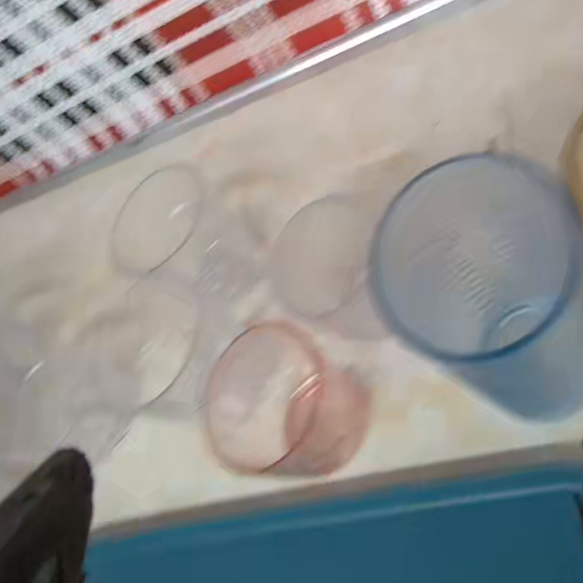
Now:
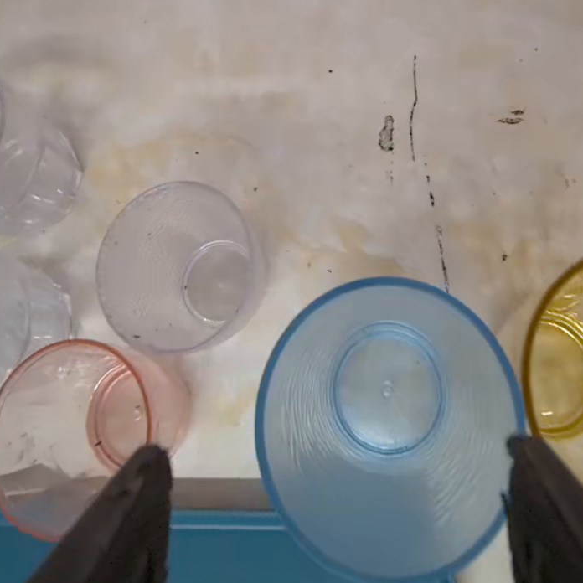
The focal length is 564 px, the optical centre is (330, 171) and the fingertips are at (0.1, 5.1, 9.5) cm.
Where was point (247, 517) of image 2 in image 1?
[414, 493]
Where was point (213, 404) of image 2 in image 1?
[385, 404]
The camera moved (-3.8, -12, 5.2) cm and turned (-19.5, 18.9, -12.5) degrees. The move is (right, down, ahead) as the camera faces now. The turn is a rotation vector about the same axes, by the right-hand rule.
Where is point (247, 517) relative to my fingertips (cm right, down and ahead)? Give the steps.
Same point in image 1: (414, 493)
Lens distortion: small
Without the rotation = (414, 493) rotated by (19.5, -18.9, 12.5) degrees = (182, 267)
Shift in y = 267 - 517 = -250 px
Pixels from centre = 267 - 171 = 96 px
Depth = (focal length · move down - pixels from centre · move ahead) / shift = (564 · (-12) - 96 · 5.2) / (-250) = (-6768 - 499.2) / (-250) = -7267.2 / (-250) = 29.1 cm
Right of the camera ≈ -4.3 cm
Down from the camera ≈ 16.7 cm
Offset = (right, down, depth) - fingertips = (-4.3, 16.7, 29.1) - (0.1, 5.1, 9.5) = (-4.4, 11.6, 19.6) cm
Is that point where the fingertips would close? no
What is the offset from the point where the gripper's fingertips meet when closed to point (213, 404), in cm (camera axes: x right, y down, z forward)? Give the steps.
Same point in image 1: (385, 404)
Lens distortion: small
Without the rotation = (385, 404) rotated by (19.5, -18.9, 12.5) degrees = (169, 190)
Shift in y = 190 - 404 = -214 px
Pixels from centre = 190 - 171 = 19 px
Depth = (focal length · move down - pixels from centre · move ahead) / shift = (564 · (-12) - 19 · 5.2) / (-214) = (-6768 - 98.8) / (-214) = -6866.8 / (-214) = 32.1 cm
Right of the camera ≈ -6.7 cm
Down from the camera ≈ 12.4 cm
Offset = (right, down, depth) - fingertips = (-6.7, 12.4, 32.1) - (0.1, 5.1, 9.5) = (-6.8, 7.3, 22.6) cm
Is that point where the fingertips would close? no
